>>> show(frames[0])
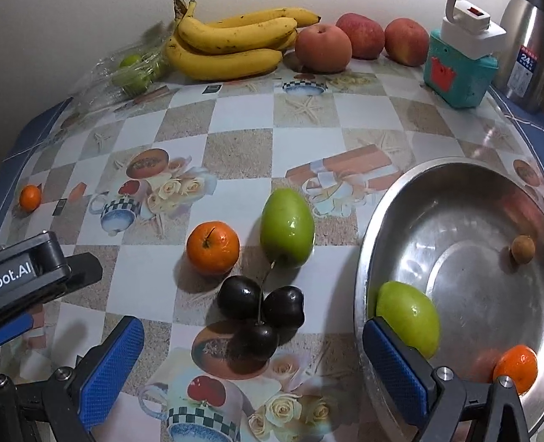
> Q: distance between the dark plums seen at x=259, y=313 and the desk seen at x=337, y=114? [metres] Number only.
0.207
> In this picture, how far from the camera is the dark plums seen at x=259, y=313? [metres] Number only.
0.146
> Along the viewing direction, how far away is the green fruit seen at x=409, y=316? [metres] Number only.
0.121
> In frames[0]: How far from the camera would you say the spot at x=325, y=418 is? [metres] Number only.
0.124
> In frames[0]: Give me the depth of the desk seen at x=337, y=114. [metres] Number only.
0.247
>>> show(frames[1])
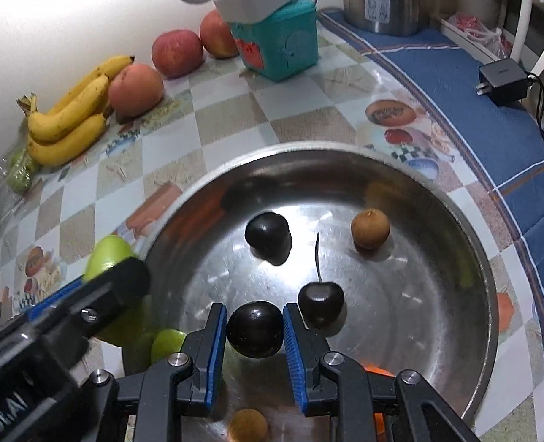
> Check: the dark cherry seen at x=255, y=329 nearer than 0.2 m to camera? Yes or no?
yes
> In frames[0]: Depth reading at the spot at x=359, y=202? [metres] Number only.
0.196
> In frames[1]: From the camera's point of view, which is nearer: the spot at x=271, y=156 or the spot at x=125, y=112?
spot at x=271, y=156
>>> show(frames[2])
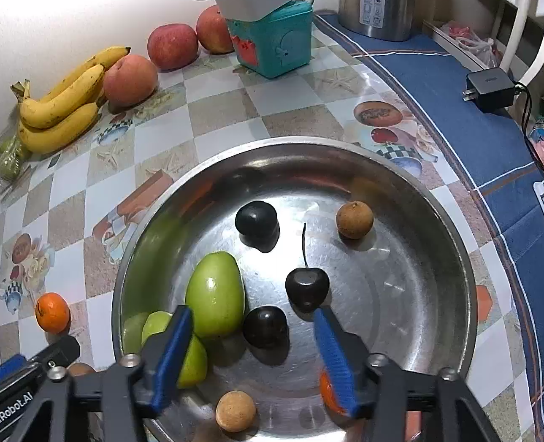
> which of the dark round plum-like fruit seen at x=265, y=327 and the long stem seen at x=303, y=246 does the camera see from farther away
long stem
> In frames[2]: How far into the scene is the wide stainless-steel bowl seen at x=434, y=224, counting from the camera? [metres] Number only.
0.149
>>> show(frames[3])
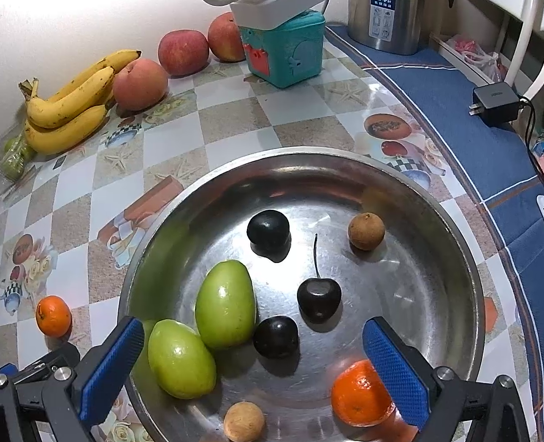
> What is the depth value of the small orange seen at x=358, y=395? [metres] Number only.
0.105
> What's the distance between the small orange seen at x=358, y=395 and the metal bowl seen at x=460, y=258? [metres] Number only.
0.107
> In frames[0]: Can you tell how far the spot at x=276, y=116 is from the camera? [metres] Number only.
0.253
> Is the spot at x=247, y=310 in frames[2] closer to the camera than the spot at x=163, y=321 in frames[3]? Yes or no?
no
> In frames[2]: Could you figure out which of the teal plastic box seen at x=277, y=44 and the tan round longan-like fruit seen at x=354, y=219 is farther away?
teal plastic box
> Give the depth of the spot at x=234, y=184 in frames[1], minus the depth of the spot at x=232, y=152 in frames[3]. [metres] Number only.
-0.049
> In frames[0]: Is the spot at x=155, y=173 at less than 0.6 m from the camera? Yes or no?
yes
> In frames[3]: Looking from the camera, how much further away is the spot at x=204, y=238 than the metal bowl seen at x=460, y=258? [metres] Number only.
0.047
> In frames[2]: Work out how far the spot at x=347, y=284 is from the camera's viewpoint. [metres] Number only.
0.166
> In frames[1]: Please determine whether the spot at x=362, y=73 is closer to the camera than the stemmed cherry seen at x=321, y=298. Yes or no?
no
